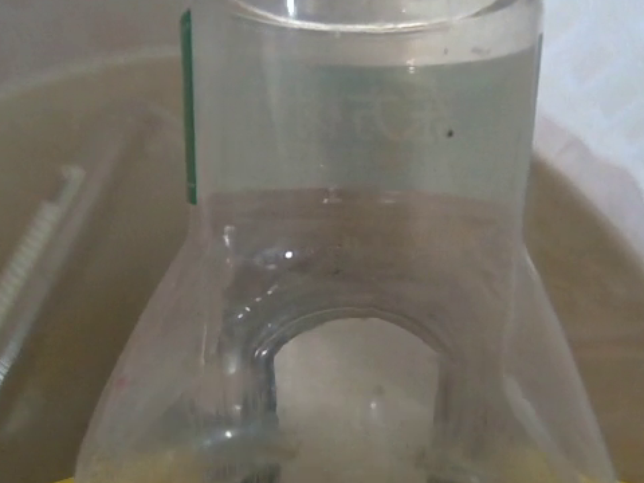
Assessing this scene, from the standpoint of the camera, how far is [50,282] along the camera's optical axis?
204 millimetres

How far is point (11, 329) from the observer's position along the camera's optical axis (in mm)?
193

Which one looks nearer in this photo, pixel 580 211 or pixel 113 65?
pixel 580 211

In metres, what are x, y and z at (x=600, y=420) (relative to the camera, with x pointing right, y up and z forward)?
(0.073, -0.047, 0.132)

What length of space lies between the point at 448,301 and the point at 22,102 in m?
0.163

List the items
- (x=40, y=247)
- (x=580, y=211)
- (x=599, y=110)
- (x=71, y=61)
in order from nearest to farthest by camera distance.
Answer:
(x=580, y=211) → (x=40, y=247) → (x=71, y=61) → (x=599, y=110)

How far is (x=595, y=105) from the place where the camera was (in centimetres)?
34.4

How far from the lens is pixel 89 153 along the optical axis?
0.643 ft

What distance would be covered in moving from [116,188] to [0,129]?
4.4cm

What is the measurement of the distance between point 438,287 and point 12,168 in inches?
6.21

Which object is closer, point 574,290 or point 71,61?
point 574,290

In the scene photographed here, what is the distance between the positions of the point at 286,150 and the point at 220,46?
52 mm

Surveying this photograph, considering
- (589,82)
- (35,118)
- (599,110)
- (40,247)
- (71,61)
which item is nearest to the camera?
(35,118)

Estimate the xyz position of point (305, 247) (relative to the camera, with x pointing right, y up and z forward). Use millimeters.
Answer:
(-7, -3, 224)

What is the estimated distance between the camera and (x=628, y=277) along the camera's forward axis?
0.126 metres

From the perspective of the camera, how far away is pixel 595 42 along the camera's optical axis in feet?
0.989

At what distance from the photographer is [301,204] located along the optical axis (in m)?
0.228

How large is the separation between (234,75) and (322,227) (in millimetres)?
74

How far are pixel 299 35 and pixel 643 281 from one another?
0.161 meters

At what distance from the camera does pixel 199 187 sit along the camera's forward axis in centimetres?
23.8

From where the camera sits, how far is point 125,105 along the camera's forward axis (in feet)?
0.622

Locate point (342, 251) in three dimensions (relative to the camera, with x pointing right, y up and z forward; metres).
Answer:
(0.009, -0.004, 0.220)

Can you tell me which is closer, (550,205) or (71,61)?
(550,205)
